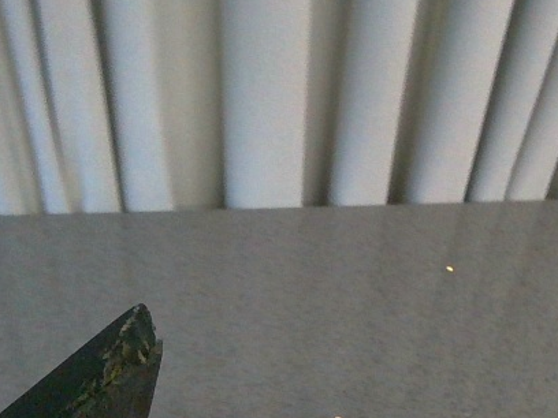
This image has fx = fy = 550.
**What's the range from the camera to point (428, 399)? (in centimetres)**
about 44 cm

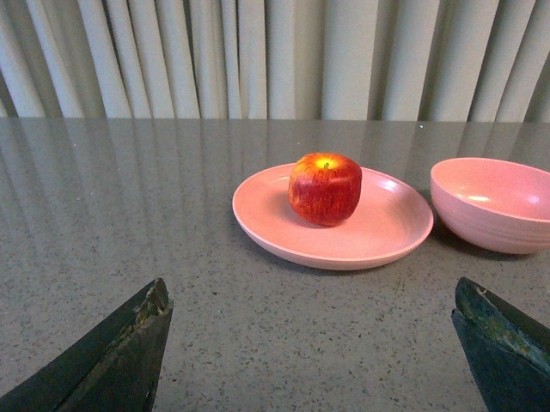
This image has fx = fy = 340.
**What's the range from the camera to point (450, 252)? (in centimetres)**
about 32 cm

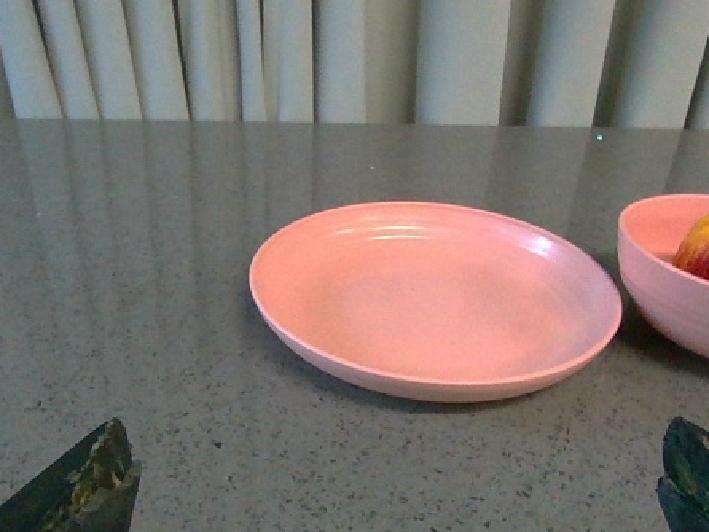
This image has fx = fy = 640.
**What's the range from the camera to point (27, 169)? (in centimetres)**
about 57 cm

